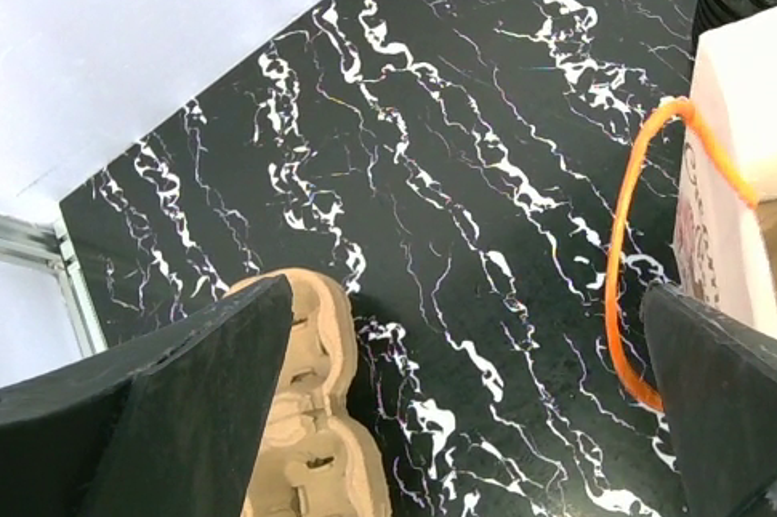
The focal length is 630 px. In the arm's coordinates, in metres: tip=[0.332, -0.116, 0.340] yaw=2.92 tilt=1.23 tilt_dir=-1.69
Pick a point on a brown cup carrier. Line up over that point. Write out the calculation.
Brown cup carrier: at (316, 514)
Spot straight below the gripper: (596, 395)
Gap right in the image: about -0.202 m
Gap up in the image: about -0.082 m
Image right, in the arm's axes = (cos(yaw), sin(yaw)) = (cos(2.92), sin(2.92)) = (-0.976, 0.220)
Image up, in the arm's axes = (-sin(yaw), cos(yaw)) = (-0.220, -0.976)
Move = gap right * image right + gap up * image up = -0.202 * (-0.976, 0.220) + (-0.082) * (-0.220, -0.976) = (0.215, 0.036) m
New position = tip + move = (0.332, -0.116) + (0.215, 0.036) = (0.547, -0.080) m
Length of the move = sqrt(0.215^2 + 0.036^2) = 0.218 m
Lined up before the move (within 0.02 m)? 0.218 >= 0.02, so no
